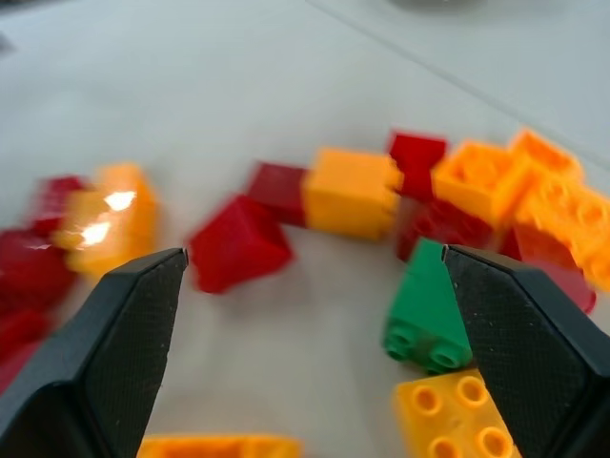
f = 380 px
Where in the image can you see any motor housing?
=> I can't see the motor housing here.
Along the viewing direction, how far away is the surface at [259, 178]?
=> 19.0 centimeters
